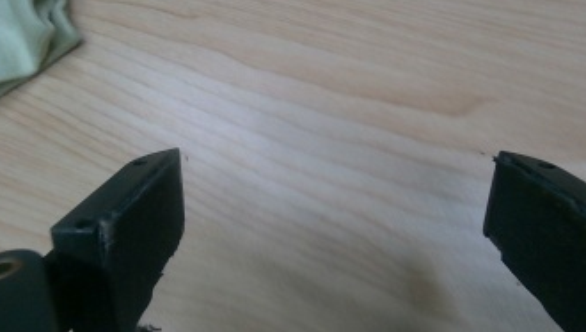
farther from lens, the spot at (256,155) or the spot at (341,260): the spot at (256,155)
line length the spot at (341,260) to the spot at (164,189): 65 millimetres
the spot at (309,9) z distance from camera: 179 millimetres
the spot at (222,141) z distance from camera: 151 millimetres
spatial distance the spot at (309,9) to the spot at (155,178): 128 millimetres
closer to camera (the spot at (155,178) vs the spot at (116,100)): the spot at (155,178)
camera depth of the spot at (164,189): 88 millimetres
